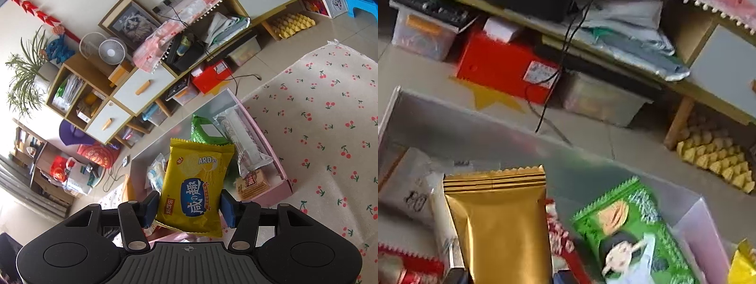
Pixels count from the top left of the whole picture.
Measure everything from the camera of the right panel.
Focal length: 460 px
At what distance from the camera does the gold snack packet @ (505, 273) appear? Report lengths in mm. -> 148 millimetres
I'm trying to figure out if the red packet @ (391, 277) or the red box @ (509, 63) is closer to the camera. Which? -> the red packet
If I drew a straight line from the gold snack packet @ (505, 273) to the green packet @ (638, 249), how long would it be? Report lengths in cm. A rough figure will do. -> 14 centimetres
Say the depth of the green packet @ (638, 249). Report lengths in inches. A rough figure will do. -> 10 inches
